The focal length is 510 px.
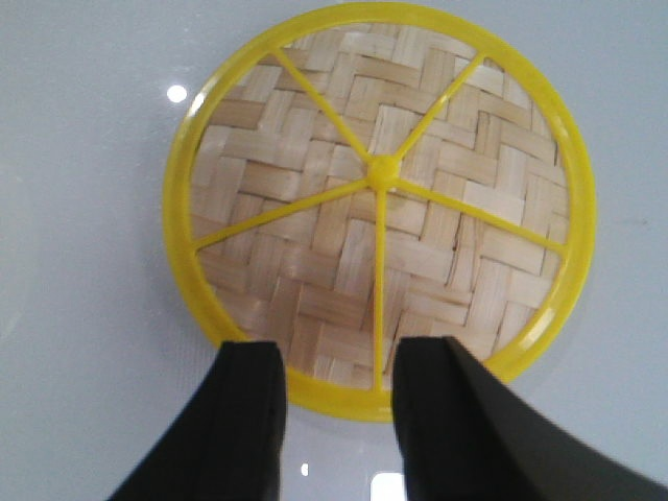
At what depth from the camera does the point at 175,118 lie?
29.4cm

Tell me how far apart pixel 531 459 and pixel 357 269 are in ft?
0.560

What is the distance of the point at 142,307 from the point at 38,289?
56mm

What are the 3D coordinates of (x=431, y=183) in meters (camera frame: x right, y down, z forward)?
(0.049, -0.027, 0.247)

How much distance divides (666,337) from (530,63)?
16.2 centimetres

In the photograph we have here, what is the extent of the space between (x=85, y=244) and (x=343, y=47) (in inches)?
6.87

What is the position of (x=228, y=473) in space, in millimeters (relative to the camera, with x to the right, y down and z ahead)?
(-14, 33, 73)

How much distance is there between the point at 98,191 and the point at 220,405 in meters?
0.231

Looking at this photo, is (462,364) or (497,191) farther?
(497,191)

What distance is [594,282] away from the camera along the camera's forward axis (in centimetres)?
27.7

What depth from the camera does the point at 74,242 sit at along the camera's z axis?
278 mm

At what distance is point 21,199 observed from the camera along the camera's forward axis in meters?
0.283

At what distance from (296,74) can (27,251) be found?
0.563ft

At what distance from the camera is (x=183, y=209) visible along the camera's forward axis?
10.26 inches

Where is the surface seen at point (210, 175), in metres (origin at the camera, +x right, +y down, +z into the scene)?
(-0.061, -0.032, 0.262)

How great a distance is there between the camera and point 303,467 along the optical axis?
256 millimetres

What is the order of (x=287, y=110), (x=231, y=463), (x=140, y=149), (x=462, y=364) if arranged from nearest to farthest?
(x=231, y=463), (x=462, y=364), (x=287, y=110), (x=140, y=149)

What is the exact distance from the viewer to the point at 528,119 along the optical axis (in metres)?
0.270

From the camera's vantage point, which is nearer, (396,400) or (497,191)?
(396,400)

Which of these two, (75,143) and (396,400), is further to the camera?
(75,143)

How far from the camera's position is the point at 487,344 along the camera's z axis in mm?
245

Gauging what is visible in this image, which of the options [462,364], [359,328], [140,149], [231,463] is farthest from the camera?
[140,149]

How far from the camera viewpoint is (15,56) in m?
0.301
